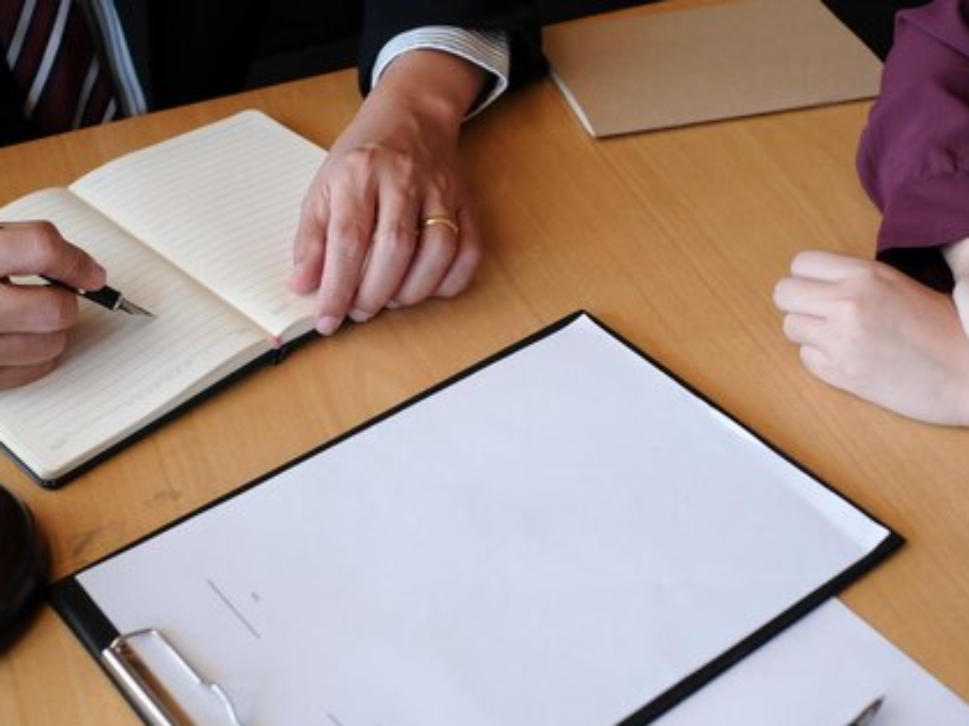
Looking through the camera, the lined notebook page @ column 114, row 350 is about 0.840 m away.
Looking at the open notebook @ column 174, row 269 and the brown folder @ column 708, row 63, the camera sits closer to the open notebook.
In the real scene, the shirt cuff @ column 461, row 47 and the brown folder @ column 708, row 63 are separated by 0.152 m, point to point.
From the lens, the spot at column 609, row 710 is about 0.700 m away.
The camera sees the shirt cuff @ column 461, row 47 at a depth of 1.000 m.
Of the spot at column 570, row 327 and the spot at column 306, row 692, the one nearer the lens is the spot at column 306, row 692.
